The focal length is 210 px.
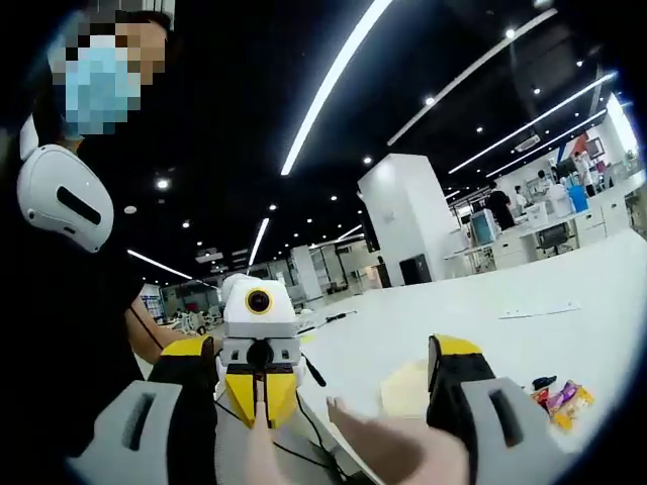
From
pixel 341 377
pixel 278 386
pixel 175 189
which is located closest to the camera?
pixel 278 386

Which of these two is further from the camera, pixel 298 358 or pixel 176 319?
pixel 176 319

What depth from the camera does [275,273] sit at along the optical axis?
18.594 ft

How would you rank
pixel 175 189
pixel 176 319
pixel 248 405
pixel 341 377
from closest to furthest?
pixel 248 405
pixel 341 377
pixel 175 189
pixel 176 319

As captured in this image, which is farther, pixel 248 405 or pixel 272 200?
pixel 272 200

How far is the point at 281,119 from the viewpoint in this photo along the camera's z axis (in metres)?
2.156

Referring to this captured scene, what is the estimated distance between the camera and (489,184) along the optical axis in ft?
16.186

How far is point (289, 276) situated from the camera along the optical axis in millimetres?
5759

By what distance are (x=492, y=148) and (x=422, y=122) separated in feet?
9.026

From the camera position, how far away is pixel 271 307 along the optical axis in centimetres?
20.6

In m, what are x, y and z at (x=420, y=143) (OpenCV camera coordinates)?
(1.763, -1.820, 3.213)

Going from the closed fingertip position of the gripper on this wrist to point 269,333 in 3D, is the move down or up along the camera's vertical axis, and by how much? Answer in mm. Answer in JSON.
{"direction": "down", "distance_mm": 34}

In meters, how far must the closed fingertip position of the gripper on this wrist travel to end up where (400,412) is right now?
0.330

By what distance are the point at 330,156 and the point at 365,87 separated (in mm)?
1323

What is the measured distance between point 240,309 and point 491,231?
267.1cm

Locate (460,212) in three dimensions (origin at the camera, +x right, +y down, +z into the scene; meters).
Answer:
(4.074, -0.973, 5.254)

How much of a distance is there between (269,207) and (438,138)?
3.552 m

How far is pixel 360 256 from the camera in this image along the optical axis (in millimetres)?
5451

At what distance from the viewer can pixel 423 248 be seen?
2.954 meters

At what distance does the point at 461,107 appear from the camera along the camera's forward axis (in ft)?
7.461

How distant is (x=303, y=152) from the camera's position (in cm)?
284.7

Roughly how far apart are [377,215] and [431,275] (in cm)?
144.9

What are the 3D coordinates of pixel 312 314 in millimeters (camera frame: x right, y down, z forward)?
(-67, 559, 1675)

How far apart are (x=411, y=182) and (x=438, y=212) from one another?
0.693m

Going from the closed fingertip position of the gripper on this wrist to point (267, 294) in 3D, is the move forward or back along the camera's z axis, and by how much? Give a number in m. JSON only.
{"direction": "forward", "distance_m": 0.082}

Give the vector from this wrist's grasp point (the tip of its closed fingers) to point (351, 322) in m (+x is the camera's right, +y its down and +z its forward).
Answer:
(0.159, 0.380, 1.020)

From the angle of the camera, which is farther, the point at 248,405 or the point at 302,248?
the point at 302,248
